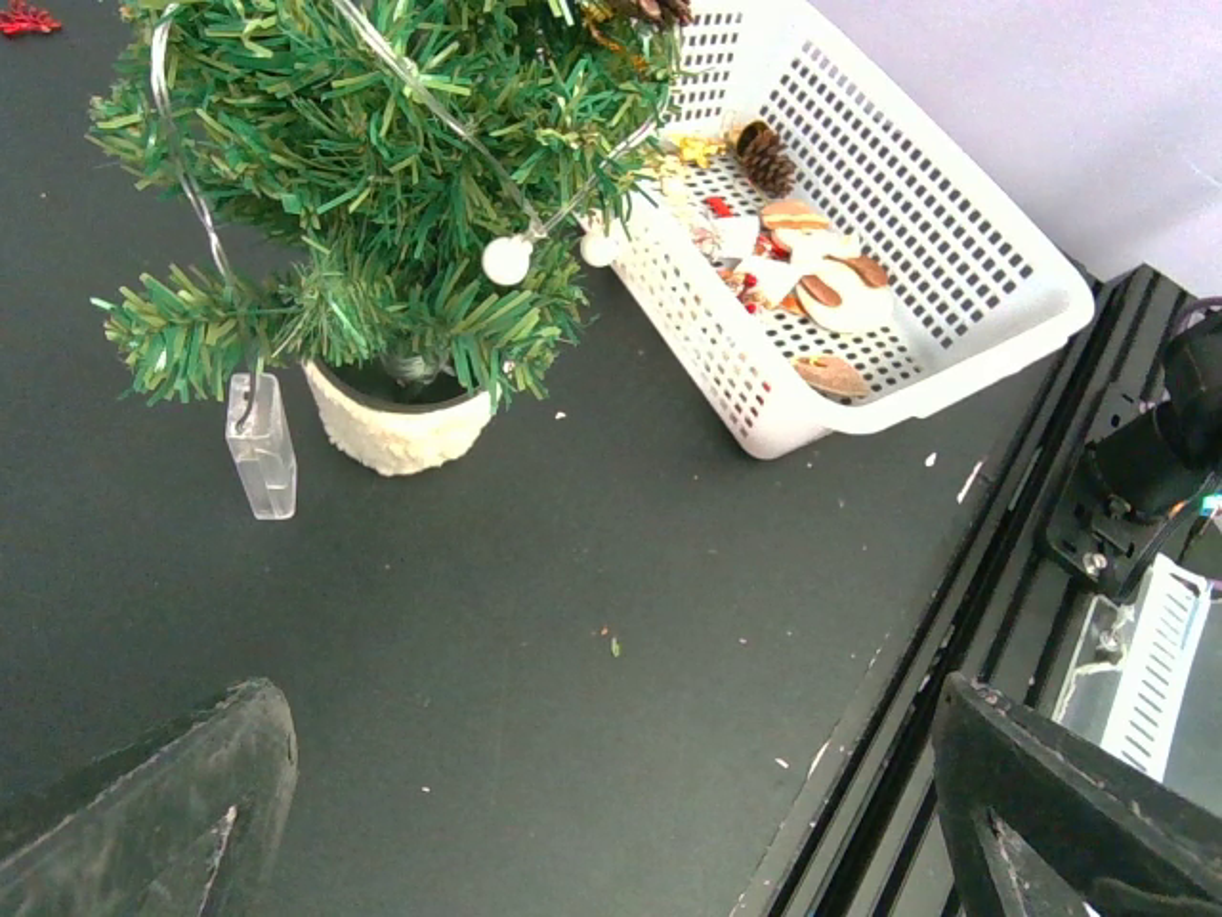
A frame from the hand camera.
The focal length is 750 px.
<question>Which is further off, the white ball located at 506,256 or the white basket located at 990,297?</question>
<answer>The white basket lies farther out.</answer>
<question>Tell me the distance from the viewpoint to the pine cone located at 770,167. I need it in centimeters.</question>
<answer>It's roughly 58.1 centimeters from the lens.</answer>
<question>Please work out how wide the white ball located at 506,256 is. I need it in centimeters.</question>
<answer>It measures about 1.6 centimeters.</answer>
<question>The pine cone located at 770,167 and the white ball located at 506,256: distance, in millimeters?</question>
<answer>Estimated: 407 millimeters.</answer>
